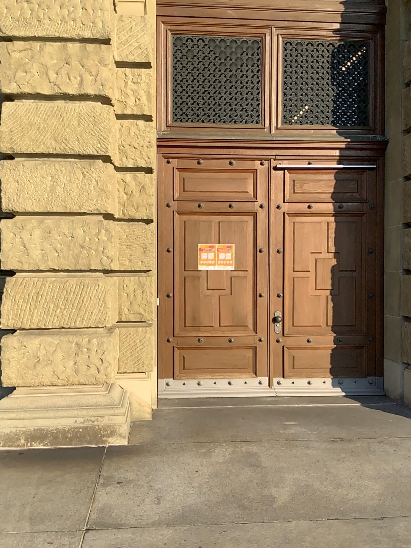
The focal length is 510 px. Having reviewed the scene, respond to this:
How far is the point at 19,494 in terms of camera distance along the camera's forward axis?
3.38m

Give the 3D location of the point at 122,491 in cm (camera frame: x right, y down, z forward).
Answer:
(-55, 145, 340)

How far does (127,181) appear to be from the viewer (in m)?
4.92

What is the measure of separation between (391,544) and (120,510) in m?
1.58

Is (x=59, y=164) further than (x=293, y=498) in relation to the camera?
Yes

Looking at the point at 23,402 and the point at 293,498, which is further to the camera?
the point at 23,402

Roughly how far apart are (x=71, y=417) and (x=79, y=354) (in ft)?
1.87

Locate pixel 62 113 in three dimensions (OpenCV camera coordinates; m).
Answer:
(-1.25, -1.40, 4.43)

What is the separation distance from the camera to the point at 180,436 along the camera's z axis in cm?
455

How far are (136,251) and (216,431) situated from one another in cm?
184

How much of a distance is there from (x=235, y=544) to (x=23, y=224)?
3.03 m

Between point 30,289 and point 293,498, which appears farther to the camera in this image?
point 30,289

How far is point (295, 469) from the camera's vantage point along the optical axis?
12.4 ft

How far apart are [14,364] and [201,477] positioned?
1.95m

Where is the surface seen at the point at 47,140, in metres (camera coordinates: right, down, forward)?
(-1.37, -1.16, 4.42)

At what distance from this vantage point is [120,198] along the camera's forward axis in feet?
15.6

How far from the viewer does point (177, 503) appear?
3.23m

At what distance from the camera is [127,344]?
475 centimetres

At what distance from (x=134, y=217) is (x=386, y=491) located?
3138 mm

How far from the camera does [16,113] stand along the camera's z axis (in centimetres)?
441

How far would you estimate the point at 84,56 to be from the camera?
4.48 metres
